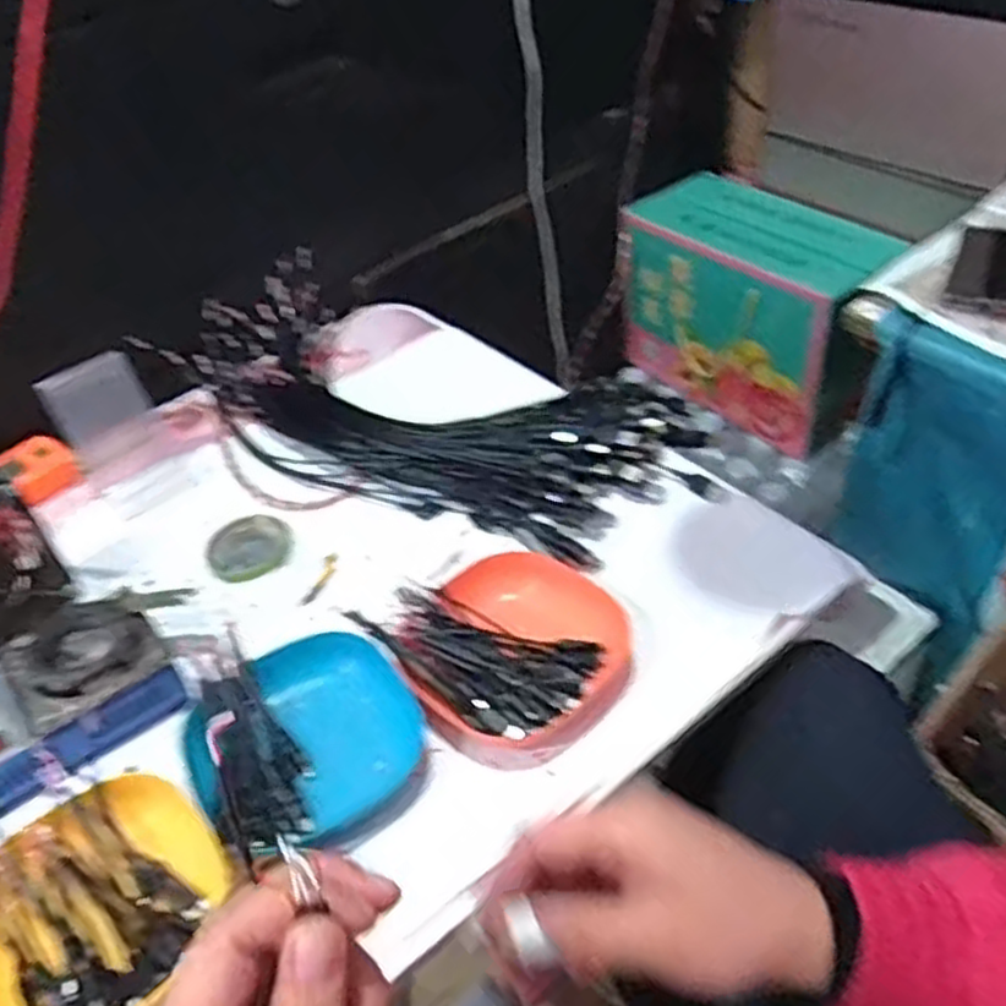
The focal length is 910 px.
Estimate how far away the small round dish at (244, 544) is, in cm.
72.7
